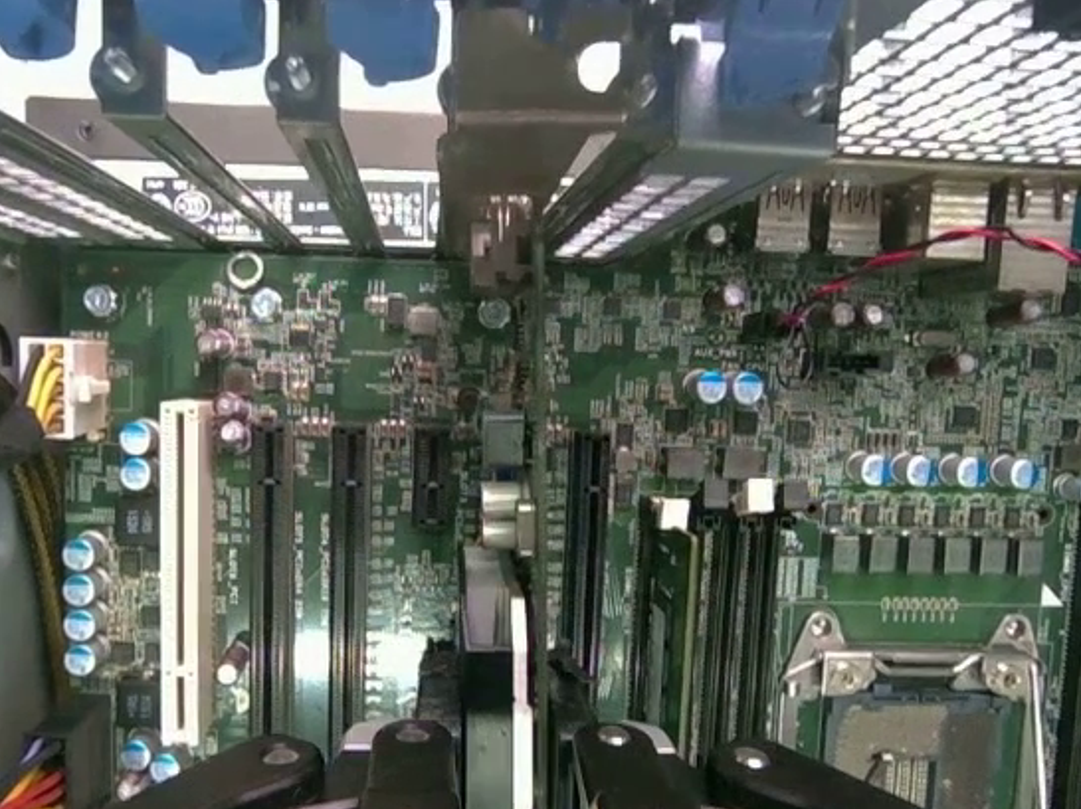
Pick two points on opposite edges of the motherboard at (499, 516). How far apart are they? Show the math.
Real span ~ 27.4 cm
Opposite edges: (69, 489), (1073, 553)
Span in the image = sqrt((1073 - 69)**2 + (553 - 489)**2) = 1006 px
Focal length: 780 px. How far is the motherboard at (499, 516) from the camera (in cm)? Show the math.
Depth = focal length * real span / span in the image = 780 * 27.4 / 1006 = 21.2 cm
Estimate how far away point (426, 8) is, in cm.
8.1
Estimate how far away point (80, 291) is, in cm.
19.7
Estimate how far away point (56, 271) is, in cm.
19.7
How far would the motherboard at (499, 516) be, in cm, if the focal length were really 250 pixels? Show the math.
Depth = focal length * real span / span in the image = 250 * 27.4 / 1006 = 6.8 cm
